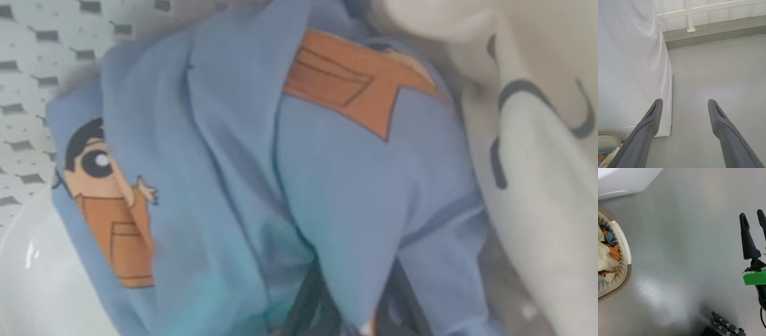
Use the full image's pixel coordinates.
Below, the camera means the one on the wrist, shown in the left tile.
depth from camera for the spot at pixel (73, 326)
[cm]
18.7 centimeters

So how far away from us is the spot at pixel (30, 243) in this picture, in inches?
6.3 inches

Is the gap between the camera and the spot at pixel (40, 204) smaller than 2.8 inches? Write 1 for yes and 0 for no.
0

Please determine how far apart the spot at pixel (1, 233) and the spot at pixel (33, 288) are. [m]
0.034 meters

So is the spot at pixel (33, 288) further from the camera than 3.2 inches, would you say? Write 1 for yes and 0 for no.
1

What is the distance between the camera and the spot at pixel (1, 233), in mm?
146 millimeters

